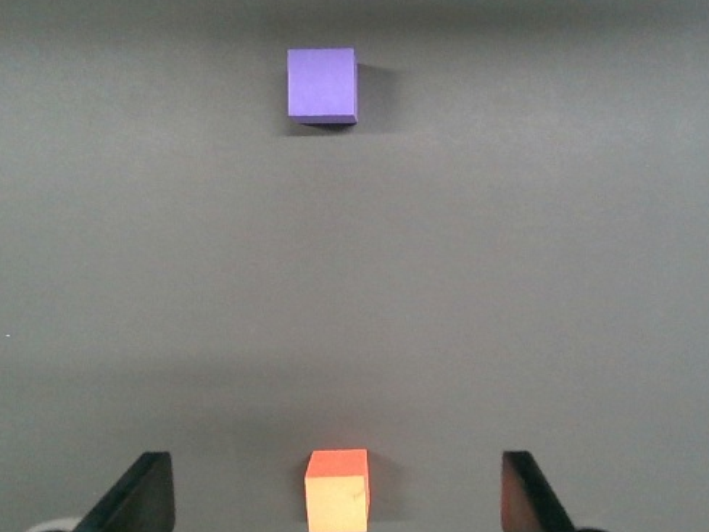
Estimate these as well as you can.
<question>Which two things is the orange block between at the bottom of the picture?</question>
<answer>The two dark gripper fingers</answer>
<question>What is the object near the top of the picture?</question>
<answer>It is a purple block.</answer>
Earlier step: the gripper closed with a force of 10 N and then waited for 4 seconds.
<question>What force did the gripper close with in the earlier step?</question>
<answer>10 N</answer>
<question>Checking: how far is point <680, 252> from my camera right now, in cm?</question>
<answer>57.2</answer>
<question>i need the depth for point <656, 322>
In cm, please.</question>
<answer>58.2</answer>
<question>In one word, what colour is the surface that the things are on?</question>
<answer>Grey</answer>
